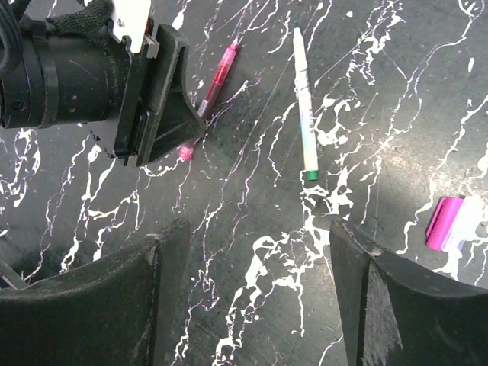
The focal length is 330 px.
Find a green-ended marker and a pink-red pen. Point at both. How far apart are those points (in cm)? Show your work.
Green-ended marker: pixel (309, 152), depth ≈ 27.9 cm
Pink-red pen: pixel (211, 97), depth ≈ 30.4 cm
Offset across the image ≈ 10.3 cm
Depth offset = 30.4 − 27.9 = 2.5 cm
Distance = √(offset across the image² + depth offset²) = √(10.3² + 2.5²) = 10.6 cm
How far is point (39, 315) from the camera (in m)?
0.053
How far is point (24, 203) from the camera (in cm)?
39.1
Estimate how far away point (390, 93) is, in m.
0.260
